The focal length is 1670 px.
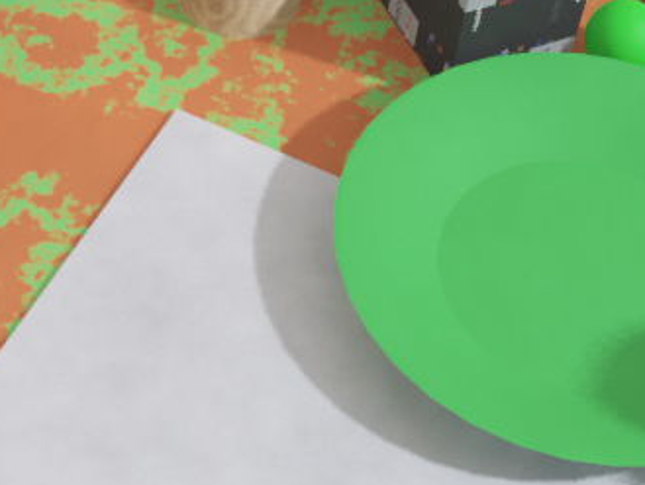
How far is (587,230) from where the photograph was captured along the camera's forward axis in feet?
2.274

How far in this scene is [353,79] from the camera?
74.2 centimetres

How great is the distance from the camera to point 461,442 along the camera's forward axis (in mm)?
628

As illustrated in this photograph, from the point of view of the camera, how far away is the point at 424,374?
61.9 cm

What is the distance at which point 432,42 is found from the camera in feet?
2.412

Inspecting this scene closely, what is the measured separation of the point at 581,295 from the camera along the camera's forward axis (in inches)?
26.45
